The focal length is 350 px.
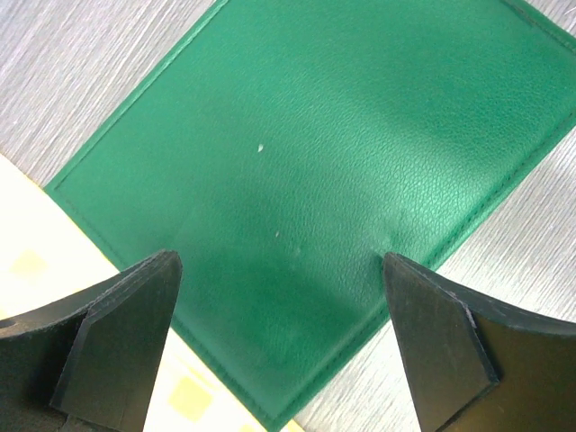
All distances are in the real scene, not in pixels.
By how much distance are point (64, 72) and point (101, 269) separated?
0.162 m

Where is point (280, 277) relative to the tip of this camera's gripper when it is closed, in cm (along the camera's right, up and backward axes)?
(0.0, -0.9, -1.2)

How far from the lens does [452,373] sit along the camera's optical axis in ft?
0.295

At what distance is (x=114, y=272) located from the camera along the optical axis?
259 mm

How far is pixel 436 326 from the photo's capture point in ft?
0.325

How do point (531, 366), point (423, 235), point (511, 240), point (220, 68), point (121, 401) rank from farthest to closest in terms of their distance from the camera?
point (511, 240) > point (220, 68) > point (423, 235) > point (121, 401) > point (531, 366)

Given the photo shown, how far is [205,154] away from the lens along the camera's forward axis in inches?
6.73

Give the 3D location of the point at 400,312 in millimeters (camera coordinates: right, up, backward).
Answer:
(41, -35, -129)

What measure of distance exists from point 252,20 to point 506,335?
0.563 feet

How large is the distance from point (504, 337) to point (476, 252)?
190 millimetres

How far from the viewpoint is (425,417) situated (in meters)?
0.107

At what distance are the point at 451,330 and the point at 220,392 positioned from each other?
199 mm

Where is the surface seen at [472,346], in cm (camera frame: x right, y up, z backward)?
(4.2, -2.9, -8.0)

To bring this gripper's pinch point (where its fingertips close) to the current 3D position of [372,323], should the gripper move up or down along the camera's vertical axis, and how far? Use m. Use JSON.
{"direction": "down", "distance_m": 0.028}

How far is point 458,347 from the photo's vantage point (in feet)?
0.284

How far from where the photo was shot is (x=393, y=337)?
240 millimetres

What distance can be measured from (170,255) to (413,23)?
150 mm

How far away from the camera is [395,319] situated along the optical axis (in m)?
0.135

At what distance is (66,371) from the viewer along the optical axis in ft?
0.237

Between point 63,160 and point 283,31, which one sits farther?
point 63,160

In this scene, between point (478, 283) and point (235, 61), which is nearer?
point (235, 61)

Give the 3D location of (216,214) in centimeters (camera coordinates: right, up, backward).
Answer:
(-3.4, 0.2, -16.8)

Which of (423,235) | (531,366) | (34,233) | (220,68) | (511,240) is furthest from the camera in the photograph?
(34,233)

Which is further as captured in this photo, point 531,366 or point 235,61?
point 235,61

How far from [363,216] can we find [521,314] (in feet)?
0.270

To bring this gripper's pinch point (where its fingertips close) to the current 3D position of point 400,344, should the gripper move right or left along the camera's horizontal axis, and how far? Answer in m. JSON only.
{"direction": "right", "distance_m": 0.044}

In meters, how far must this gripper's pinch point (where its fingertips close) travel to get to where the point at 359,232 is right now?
0.038
